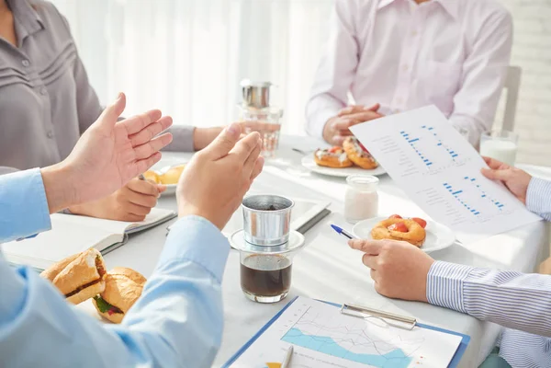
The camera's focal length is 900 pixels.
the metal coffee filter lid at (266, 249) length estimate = 0.09 meters.
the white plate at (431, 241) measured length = 0.15 meters.
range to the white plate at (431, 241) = 1.31 meters.
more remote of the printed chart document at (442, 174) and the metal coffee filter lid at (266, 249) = The printed chart document.
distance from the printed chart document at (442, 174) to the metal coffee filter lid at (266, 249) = 0.47 meters.
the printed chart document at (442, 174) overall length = 0.29 meters.
